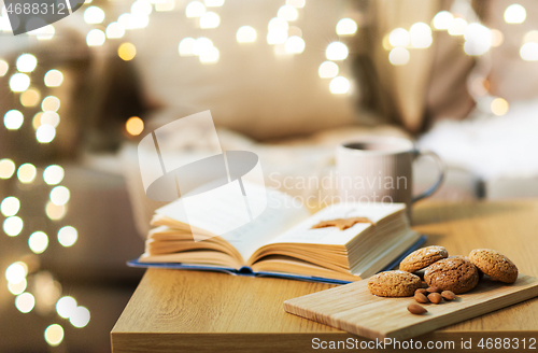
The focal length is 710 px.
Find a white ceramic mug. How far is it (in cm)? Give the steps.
Pixel: (381, 170)
Endpoints: (337, 168), (443, 174)
Size in the image = √((443 − 337)² + (174 − 168)²) = 106 px
Actual size ≈ 12.2 cm
Depth = focal length × actual size / size in the image = 710 × 12.2 / 106 = 81.7 cm
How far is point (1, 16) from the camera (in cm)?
101.0
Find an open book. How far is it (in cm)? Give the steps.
Pixel: (282, 241)
Endpoints: (146, 241), (422, 239)
Size in the image = √((422 − 146)² + (241 − 239)²) = 276 px
Actual size ≈ 27.8 cm
Depth = focal length × actual size / size in the image = 710 × 27.8 / 276 = 71.5 cm
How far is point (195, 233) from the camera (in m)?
0.720
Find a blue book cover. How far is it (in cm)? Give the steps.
Pixel: (267, 273)
Endpoints: (129, 265), (424, 241)
Size in the image = √((424 − 129)² + (265 − 241)²) = 296 px
Actual size ≈ 29.5 cm
Depth = focal length × actual size / size in the image = 710 × 29.5 / 296 = 70.8 cm
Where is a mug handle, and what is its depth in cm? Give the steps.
Pixel: (440, 173)
Endpoints: (427, 196), (434, 152)
Size in the image = √((434 − 427)² + (196 − 152)²) = 45 px
Actual size ≈ 5.4 cm
Depth = focal length × actual size / size in the image = 710 × 5.4 / 45 = 85.2 cm
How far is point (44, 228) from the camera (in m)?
1.104
